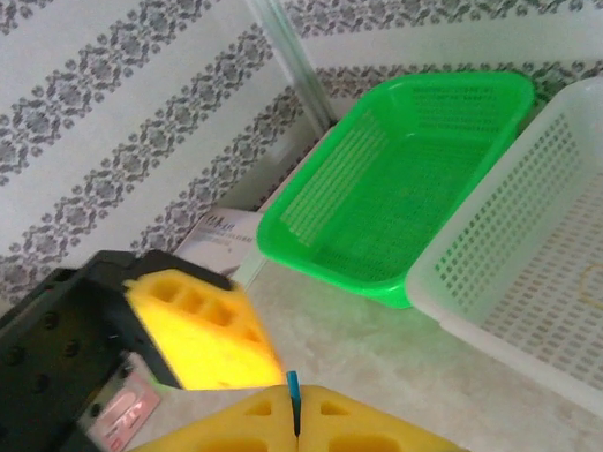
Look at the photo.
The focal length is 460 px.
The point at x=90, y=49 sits 64.6cm from the camera.
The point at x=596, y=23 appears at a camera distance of 51.2cm.
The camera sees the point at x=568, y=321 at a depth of 45.1cm.
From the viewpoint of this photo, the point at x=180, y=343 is 17.0cm away.
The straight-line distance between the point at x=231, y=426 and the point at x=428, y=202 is 61.1cm.
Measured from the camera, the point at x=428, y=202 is 64.9cm away.
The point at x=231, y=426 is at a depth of 7.2cm.
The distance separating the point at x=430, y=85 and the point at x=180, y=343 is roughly 62.8cm.
